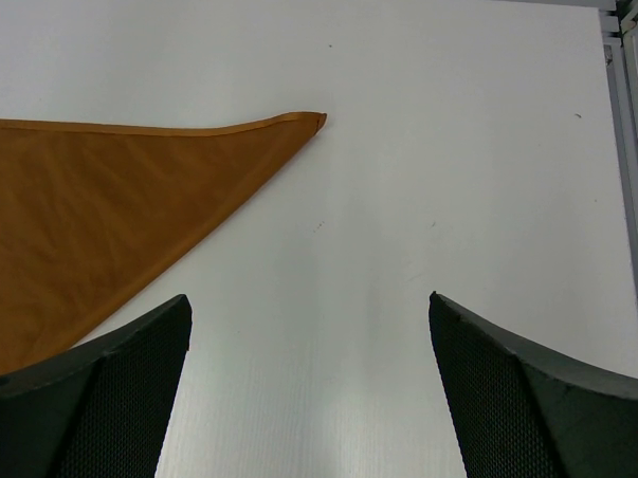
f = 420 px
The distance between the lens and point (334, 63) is 17.0 inches.
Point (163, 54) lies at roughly 17.0 inches from the camera.
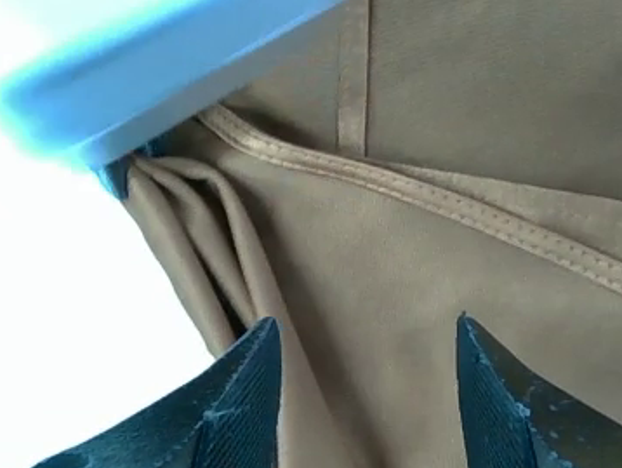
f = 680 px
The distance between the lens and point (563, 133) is 7.4 inches.
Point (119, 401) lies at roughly 9.6 inches from the camera.
